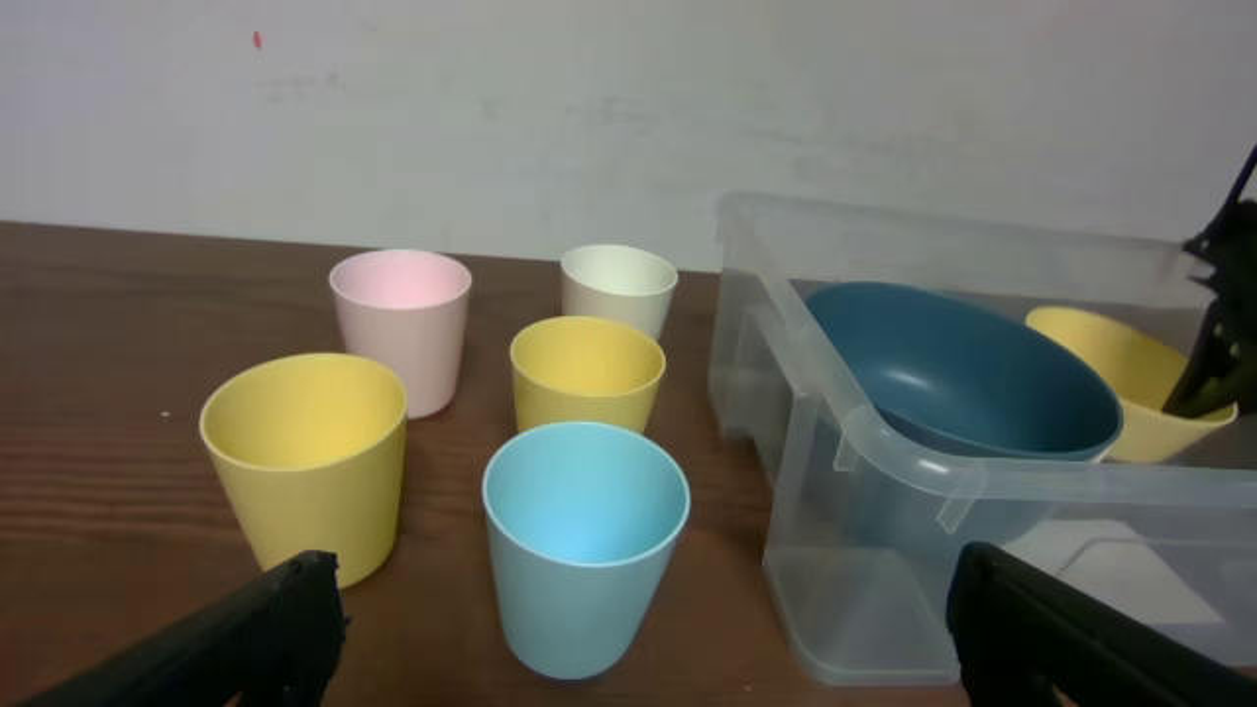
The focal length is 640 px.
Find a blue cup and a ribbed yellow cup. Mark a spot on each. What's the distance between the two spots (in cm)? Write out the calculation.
Blue cup: at (586, 489), depth ≈ 27.6 cm
Ribbed yellow cup: at (303, 421), depth ≈ 29.3 cm
Difference in the image plane ≈ 13.5 cm
Depth difference = 29.3 - 27.6 = 1.7 cm
Straight-line distance = sqrt(difference in the image plane^2 + depth difference^2) = sqrt(13.5^2 + 1.7^2) = 13.6 cm
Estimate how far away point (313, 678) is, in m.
0.087
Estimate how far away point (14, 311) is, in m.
0.423
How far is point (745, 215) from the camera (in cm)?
37.9
